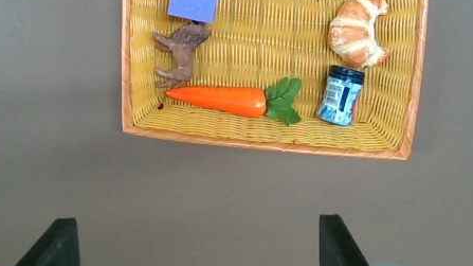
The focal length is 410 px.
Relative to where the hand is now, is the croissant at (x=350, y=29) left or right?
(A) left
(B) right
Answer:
B
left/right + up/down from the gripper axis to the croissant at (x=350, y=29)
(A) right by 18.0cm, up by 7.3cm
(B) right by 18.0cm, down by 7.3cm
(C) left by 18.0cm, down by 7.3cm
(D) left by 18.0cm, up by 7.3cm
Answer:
A
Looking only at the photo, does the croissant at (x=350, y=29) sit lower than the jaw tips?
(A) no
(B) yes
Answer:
A
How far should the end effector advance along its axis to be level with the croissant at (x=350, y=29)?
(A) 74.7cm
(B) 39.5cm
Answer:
B
